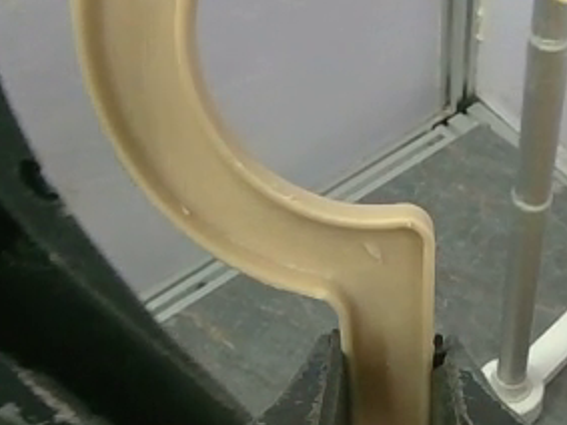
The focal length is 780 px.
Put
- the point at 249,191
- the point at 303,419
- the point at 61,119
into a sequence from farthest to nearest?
the point at 61,119 → the point at 249,191 → the point at 303,419

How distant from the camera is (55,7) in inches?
23.99

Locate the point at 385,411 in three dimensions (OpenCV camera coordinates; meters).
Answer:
(0.018, 0.034, 0.132)

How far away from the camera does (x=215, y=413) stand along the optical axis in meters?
0.150

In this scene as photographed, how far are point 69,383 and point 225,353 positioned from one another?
58.3cm

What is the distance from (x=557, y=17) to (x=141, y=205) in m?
0.485

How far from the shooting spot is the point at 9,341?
0.143 meters

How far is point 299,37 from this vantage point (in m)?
0.752

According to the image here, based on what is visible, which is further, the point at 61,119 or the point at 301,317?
the point at 301,317

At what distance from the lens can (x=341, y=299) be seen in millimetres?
126

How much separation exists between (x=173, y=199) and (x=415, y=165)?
73.6 centimetres

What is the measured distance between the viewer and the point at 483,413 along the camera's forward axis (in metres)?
0.098

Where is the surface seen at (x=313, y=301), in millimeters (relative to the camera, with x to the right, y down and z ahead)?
(29, 85, 743)

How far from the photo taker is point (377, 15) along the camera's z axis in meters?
0.792

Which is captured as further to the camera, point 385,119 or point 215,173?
point 385,119

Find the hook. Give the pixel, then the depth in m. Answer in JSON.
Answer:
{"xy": [119, 7], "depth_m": 0.110}

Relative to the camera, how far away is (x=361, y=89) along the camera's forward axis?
84.0 centimetres

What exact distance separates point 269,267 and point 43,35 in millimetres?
540
